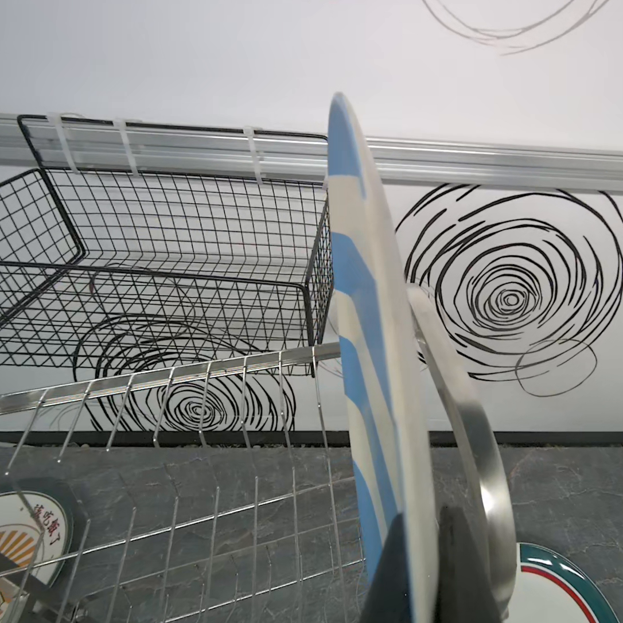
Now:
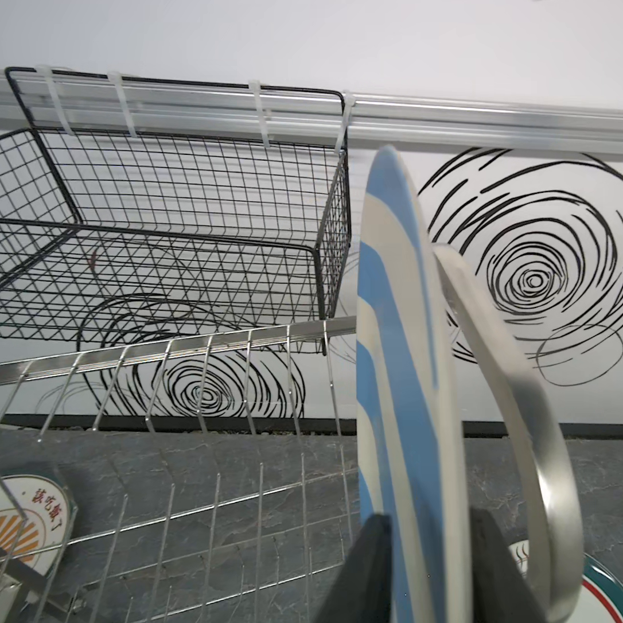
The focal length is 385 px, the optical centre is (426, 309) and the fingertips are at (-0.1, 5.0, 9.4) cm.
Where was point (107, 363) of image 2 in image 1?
[116, 390]
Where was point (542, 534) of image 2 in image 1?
[481, 533]
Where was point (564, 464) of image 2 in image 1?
[501, 477]
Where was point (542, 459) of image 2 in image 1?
[484, 473]
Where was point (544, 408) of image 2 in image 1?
[487, 431]
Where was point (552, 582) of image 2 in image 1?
[488, 569]
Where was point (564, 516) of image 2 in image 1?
[496, 518]
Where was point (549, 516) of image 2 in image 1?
[485, 518]
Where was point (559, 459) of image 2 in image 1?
[497, 473]
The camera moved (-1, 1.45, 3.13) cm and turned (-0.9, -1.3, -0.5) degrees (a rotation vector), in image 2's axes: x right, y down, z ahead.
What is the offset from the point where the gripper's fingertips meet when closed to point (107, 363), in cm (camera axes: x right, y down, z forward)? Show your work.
Same point in image 1: (116, 390)
Lens distortion: small
With the camera's turn undone = (116, 390) rotated by (0.9, 1.3, 0.5) degrees = (130, 380)
Shift in x = 130 - 107 = 23 px
Pixels from centre = 130 - 426 = -296 px
Depth = (focal length × move right - pixels from centre × move ahead) / shift = (385 × (-1) - (-296) × 3.13) / 23 = (-385 - (-926.48)) / 23 = 541.48 / 23 = 23.5 cm
Right of the camera ≈ -19.5 cm
Down from the camera ≈ 3.1 cm
Offset = (right, down, depth) - fingertips = (-19.5, 3.1, 23.5) - (-0.1, 5.0, 9.4) = (-19.4, -1.9, 14.1) cm
Between the fingers? no
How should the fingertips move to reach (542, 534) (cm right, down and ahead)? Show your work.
Same point in image 1: (481, 533)
Lens distortion: small
With the camera's turn undone = (481, 533) rotated by (0.9, 1.3, 0.5) degrees = (487, 526)
Shift in x = 487 - 542 = -55 px
Pixels from centre = 487 - 426 = 61 px
Depth = (focal length × move right - pixels from centre × move ahead) / shift = (385 × (-1) - 61 × 3.13) / (-55) = (-385 - 190.93) / (-55) = -575.93 / (-55) = 10.5 cm
Right of the camera ≈ 3.2 cm
Down from the camera ≈ 5.8 cm
Offset = (right, down, depth) - fingertips = (3.2, 5.8, 10.5) - (-0.1, 5.0, 9.4) = (3.3, 0.8, 1.1) cm
Between the fingers? maybe
